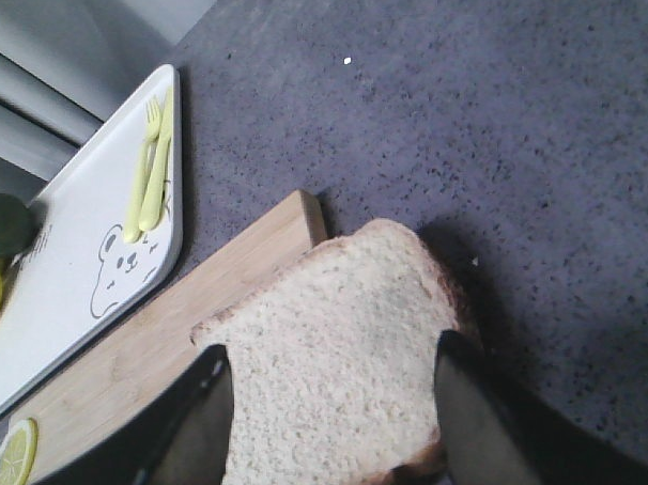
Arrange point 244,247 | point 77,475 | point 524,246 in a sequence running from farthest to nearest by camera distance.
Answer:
point 244,247 → point 524,246 → point 77,475

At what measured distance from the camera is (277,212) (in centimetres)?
29.3

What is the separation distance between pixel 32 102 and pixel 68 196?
11.7cm

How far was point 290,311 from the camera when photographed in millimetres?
230

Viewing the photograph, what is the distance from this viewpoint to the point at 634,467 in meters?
0.065

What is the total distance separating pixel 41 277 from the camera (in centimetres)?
54.1

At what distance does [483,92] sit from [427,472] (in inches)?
6.71

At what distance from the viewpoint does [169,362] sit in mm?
307

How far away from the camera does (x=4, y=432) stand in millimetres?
451

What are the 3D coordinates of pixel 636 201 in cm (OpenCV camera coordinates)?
(10.9, -1.4, 18.4)

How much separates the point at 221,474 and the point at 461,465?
0.147 feet

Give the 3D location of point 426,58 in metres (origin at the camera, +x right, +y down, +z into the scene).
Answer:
(0.056, -0.101, 0.288)

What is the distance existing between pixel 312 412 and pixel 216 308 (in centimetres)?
11.4

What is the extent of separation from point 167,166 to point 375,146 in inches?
8.87

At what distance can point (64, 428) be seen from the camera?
1.171 ft

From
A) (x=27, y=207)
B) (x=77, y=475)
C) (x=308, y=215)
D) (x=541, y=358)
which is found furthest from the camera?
(x=27, y=207)

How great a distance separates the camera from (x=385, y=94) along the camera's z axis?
0.299 meters

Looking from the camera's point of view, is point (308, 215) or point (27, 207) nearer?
point (308, 215)

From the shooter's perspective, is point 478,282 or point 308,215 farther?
point 308,215

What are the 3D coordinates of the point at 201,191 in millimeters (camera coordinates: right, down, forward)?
(-92, -38, 396)

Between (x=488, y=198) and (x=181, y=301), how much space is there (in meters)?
0.193

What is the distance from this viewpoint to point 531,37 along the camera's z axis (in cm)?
24.5

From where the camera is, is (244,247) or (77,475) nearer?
(77,475)
